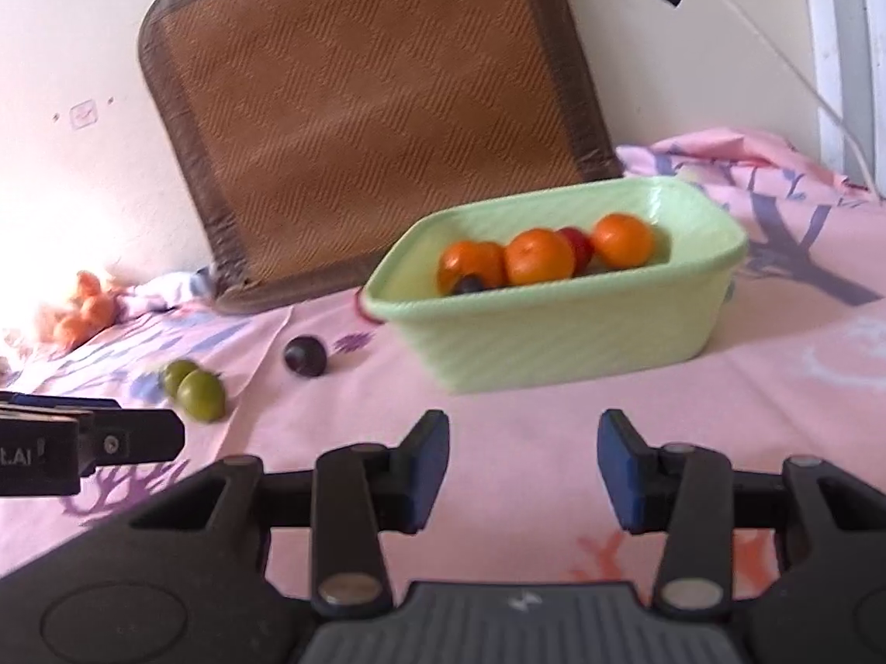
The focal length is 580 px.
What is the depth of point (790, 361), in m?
0.229
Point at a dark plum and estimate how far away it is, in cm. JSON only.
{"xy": [306, 356], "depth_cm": 29.2}
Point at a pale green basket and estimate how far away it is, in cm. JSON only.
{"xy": [558, 348], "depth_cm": 23.7}
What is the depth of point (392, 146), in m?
0.476
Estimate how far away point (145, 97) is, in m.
0.444
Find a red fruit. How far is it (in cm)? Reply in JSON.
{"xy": [579, 247], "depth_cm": 33.7}
